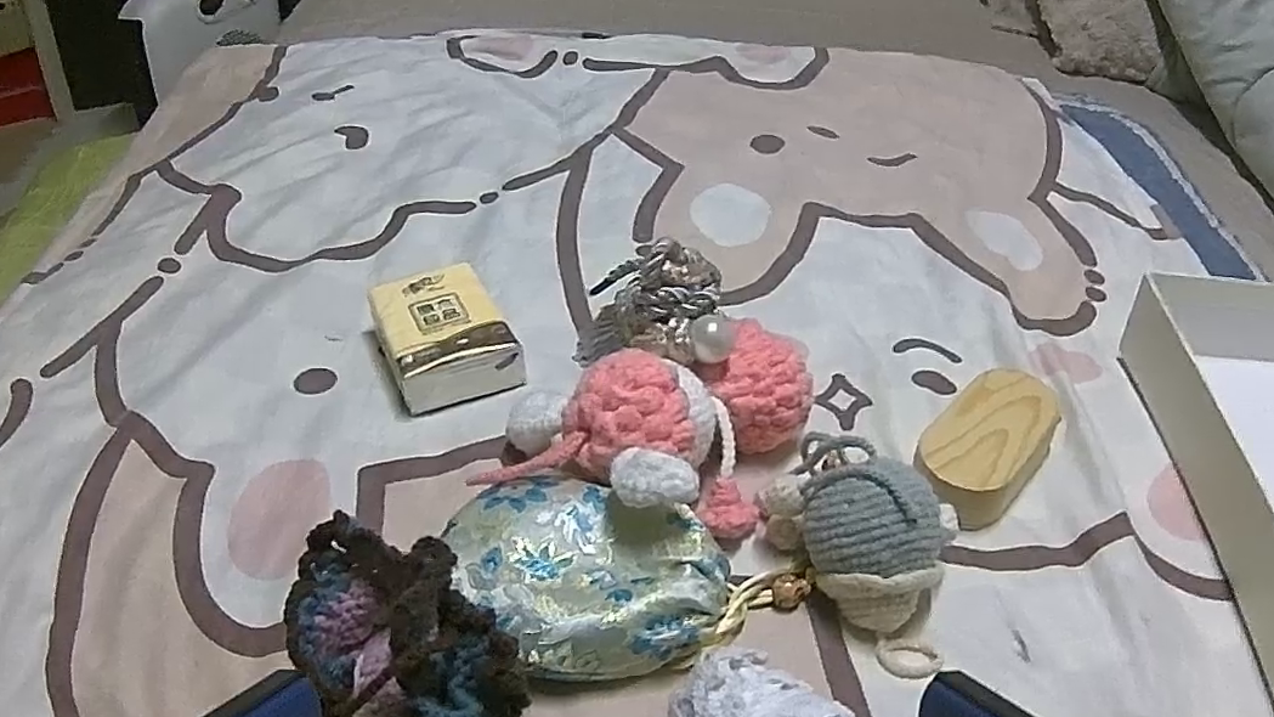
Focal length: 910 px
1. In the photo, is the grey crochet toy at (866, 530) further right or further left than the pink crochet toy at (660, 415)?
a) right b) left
a
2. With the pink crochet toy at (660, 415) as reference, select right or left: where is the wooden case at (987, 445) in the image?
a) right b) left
a
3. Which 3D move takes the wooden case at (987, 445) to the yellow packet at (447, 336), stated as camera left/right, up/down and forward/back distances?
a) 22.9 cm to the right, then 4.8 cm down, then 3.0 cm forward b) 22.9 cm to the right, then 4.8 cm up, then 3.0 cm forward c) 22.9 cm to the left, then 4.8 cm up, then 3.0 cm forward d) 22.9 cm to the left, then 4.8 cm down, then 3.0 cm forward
c
